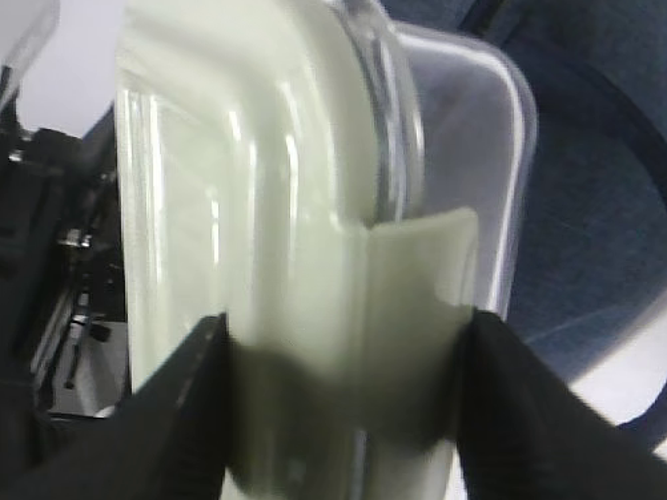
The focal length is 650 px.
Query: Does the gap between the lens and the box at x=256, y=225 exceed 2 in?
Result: Yep
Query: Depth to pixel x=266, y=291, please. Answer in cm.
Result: 10.2
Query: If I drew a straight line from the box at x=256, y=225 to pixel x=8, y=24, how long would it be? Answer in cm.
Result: 22.7
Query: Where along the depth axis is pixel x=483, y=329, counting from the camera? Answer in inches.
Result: 4.2
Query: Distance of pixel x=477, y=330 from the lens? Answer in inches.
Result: 4.2
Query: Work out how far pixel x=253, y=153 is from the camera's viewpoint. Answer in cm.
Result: 9.8
